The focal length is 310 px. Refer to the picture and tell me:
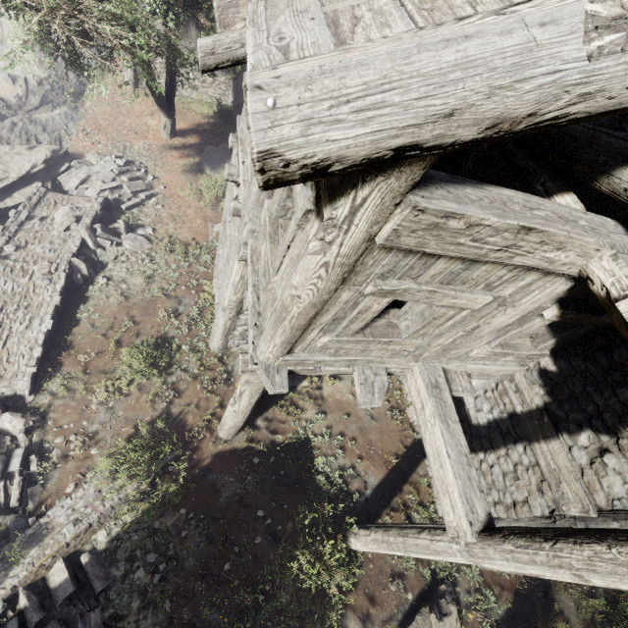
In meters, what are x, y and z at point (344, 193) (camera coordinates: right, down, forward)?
(0.20, -0.79, 2.07)

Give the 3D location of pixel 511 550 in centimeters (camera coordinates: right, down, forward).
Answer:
(211, 252, 335)

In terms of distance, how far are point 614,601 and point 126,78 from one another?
2632 centimetres

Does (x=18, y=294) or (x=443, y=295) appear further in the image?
(x=18, y=294)

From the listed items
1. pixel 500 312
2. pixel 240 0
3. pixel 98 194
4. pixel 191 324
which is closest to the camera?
pixel 240 0

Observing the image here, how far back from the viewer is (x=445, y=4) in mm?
2234

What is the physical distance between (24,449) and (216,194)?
977 centimetres

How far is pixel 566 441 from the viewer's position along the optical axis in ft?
16.2

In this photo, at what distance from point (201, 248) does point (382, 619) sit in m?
10.9

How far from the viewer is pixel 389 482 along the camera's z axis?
7.42 m

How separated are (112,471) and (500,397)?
810 centimetres

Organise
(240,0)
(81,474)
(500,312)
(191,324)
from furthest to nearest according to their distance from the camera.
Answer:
(191,324), (81,474), (500,312), (240,0)

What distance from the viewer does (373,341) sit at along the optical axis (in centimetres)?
395

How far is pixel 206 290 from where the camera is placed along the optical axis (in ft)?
31.7

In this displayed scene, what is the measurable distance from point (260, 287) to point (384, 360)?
2.12 m

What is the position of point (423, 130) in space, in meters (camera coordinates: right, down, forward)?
(0.52, -0.87, 1.49)

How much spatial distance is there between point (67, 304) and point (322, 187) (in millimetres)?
9658

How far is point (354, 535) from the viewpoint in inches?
241

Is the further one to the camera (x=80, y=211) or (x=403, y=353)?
(x=80, y=211)

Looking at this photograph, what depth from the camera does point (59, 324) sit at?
8.52m

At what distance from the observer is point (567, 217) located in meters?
2.60

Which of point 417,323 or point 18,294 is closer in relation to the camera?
point 417,323

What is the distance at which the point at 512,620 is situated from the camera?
650 cm
